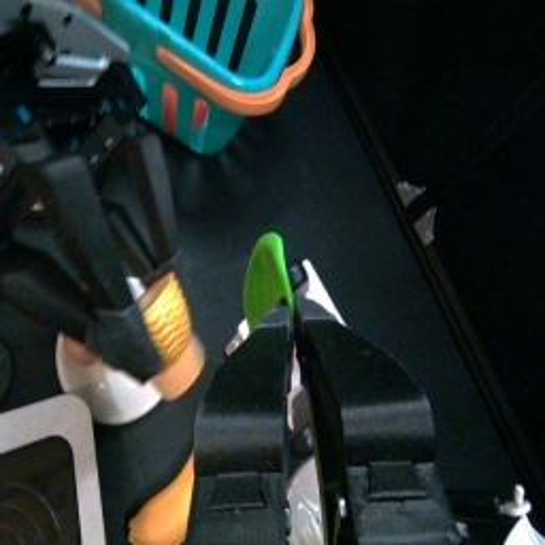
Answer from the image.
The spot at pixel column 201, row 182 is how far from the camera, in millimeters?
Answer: The camera is 392 millimeters from the spot at pixel column 201, row 182.
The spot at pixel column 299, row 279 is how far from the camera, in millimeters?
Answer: The camera is 197 millimeters from the spot at pixel column 299, row 279.
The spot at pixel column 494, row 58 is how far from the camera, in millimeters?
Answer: The camera is 368 millimeters from the spot at pixel column 494, row 58.
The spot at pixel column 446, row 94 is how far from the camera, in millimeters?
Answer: The camera is 417 millimeters from the spot at pixel column 446, row 94.
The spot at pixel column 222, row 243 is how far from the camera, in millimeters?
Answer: The camera is 377 millimeters from the spot at pixel column 222, row 243.
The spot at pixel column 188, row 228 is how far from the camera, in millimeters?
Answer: The camera is 367 millimeters from the spot at pixel column 188, row 228.
